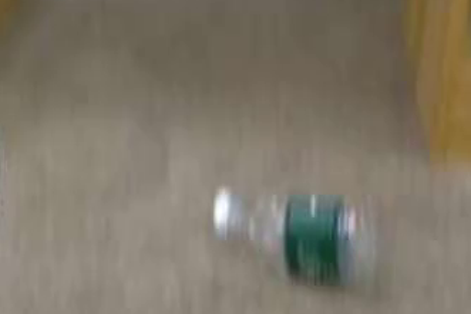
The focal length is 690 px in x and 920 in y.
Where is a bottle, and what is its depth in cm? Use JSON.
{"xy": [318, 236], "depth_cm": 61.9}
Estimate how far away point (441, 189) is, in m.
0.747
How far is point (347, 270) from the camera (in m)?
0.629
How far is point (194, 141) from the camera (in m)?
0.813
